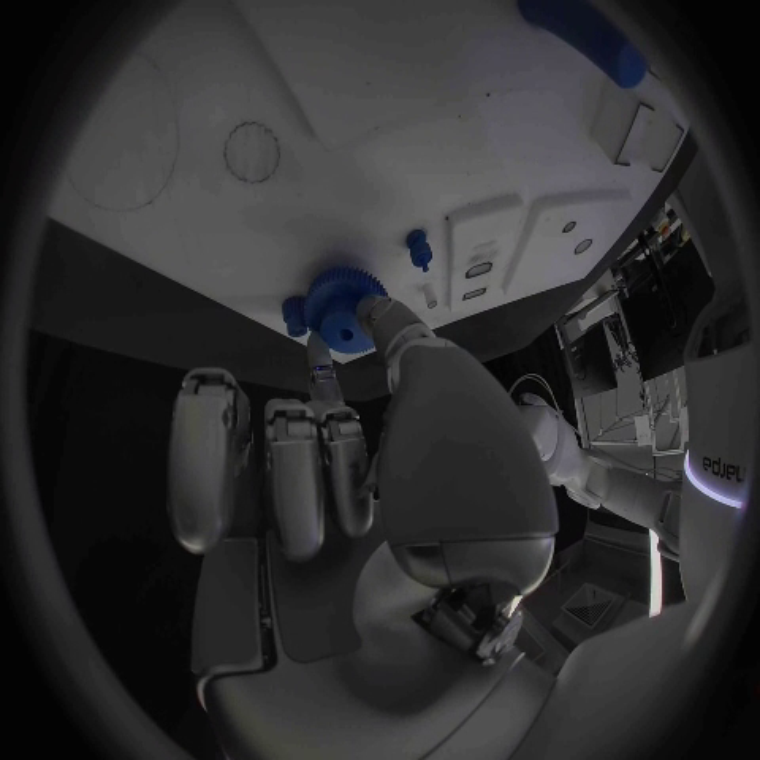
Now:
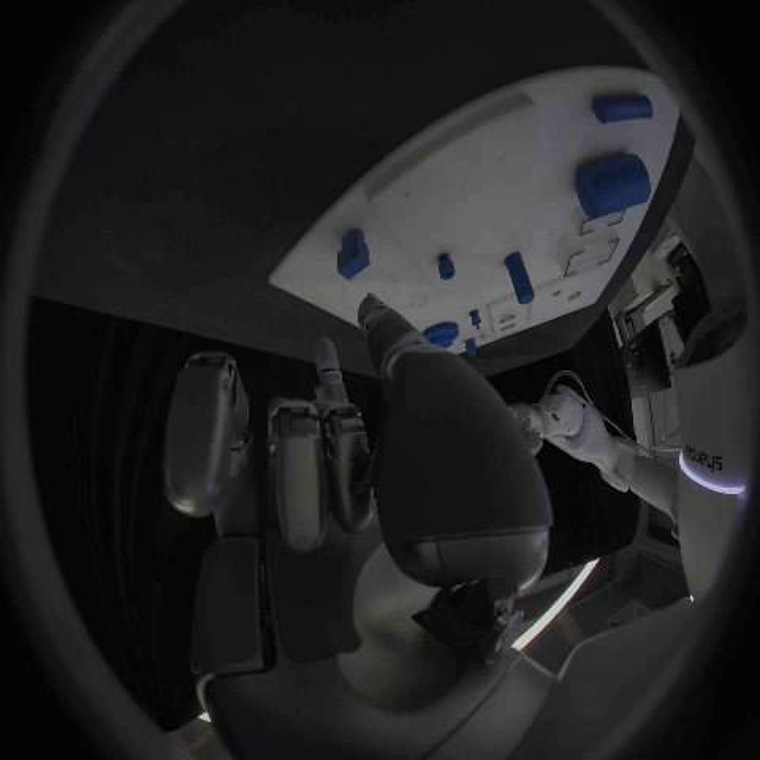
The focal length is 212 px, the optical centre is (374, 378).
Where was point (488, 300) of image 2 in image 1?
[450, 201]
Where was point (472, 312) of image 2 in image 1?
[412, 234]
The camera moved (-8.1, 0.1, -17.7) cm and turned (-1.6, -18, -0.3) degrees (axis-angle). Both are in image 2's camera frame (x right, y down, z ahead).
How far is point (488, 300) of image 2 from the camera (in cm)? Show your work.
In image 1: (450, 201)
Lens distortion: too large to triangulate
Depth ≈ 25.9 cm
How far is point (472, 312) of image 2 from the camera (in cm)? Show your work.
In image 1: (412, 234)
Lens distortion: too large to triangulate
Depth ≈ 28.3 cm
